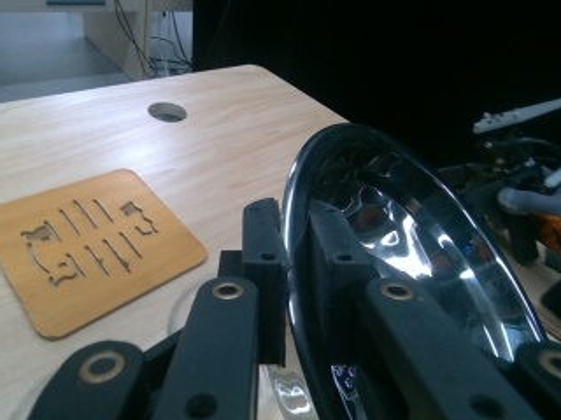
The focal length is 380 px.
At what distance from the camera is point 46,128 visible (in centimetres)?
39.1

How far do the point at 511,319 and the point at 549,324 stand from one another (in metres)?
0.267

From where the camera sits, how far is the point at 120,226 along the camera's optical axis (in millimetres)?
321

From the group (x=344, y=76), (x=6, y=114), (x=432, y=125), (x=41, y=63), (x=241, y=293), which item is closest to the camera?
(x=241, y=293)

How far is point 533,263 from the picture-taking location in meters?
0.461

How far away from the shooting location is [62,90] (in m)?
1.471

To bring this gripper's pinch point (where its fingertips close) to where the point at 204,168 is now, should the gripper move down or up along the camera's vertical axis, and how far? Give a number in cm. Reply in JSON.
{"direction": "up", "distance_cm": 5.3}

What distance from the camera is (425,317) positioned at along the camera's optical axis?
2.61 inches

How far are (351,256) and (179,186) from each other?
32.7 centimetres

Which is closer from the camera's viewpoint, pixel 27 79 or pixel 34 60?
pixel 27 79

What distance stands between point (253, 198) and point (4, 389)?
0.263 m

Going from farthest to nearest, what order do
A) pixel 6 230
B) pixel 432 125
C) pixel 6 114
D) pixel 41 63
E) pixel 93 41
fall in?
pixel 93 41 > pixel 41 63 > pixel 432 125 > pixel 6 114 > pixel 6 230

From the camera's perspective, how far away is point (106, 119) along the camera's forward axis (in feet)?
1.417

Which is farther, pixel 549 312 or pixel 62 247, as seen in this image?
pixel 549 312

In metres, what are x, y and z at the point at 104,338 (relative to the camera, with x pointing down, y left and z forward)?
(0.088, 0.120, 0.249)

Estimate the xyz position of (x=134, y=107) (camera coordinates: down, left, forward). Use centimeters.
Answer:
(-13.0, 18.5, 46.6)

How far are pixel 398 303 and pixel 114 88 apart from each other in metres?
0.515

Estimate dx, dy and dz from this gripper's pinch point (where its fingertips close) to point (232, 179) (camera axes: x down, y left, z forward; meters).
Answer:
(-0.041, 0.054, 0.302)

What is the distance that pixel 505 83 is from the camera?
1070mm

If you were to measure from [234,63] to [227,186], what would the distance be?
1.285 metres

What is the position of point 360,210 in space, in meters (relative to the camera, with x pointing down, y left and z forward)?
(0.000, -0.038, 0.188)

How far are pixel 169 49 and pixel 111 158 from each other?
1.604 m

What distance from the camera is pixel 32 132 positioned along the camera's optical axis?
1.248 feet

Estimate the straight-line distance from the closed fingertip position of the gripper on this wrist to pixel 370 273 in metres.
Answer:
0.039

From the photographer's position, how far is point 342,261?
0.258 feet

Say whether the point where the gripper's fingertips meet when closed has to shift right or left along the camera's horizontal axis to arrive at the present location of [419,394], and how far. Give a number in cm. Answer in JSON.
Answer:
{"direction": "right", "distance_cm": 1.8}

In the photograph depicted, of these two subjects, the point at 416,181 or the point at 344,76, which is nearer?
the point at 416,181
